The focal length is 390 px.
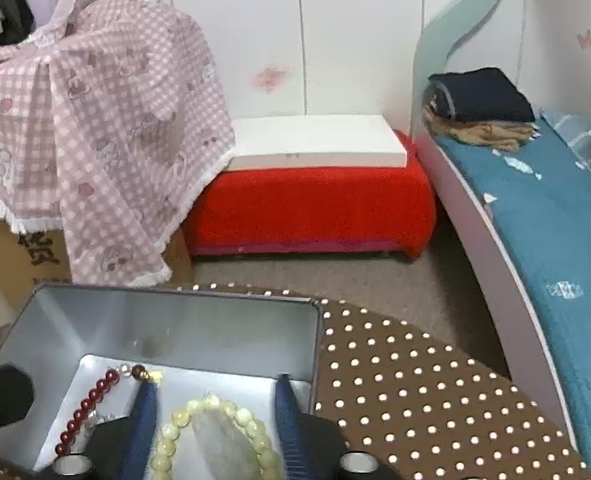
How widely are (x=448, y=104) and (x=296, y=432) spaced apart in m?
1.15

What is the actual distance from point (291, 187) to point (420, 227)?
440 mm

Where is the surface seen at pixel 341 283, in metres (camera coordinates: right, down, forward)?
(0.148, 0.137, 1.254)

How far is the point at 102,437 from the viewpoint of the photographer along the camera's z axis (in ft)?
0.26

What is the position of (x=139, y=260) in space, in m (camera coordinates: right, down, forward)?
(-0.295, 0.035, 0.708)

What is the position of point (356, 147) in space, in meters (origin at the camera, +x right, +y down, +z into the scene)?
(0.185, -0.272, 1.130)

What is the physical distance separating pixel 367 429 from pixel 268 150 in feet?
3.33

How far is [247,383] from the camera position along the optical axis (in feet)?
0.66

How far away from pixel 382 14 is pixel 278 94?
47.0 cm

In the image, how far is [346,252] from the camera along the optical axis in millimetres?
1364

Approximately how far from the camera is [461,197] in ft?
3.29

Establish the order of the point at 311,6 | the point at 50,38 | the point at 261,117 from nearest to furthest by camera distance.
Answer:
the point at 50,38
the point at 311,6
the point at 261,117

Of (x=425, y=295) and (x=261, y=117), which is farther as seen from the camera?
(x=261, y=117)

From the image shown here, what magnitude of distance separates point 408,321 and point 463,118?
62.6 centimetres

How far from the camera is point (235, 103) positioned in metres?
1.31

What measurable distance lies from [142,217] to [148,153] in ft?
0.53

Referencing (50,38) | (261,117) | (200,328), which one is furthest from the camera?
(261,117)

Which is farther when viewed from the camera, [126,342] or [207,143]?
[207,143]

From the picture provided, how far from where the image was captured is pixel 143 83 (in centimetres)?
77.1

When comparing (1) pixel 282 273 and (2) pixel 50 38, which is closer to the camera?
(2) pixel 50 38

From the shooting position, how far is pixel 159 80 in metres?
0.84

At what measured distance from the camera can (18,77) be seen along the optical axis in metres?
0.49

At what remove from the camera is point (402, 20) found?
3.740 ft
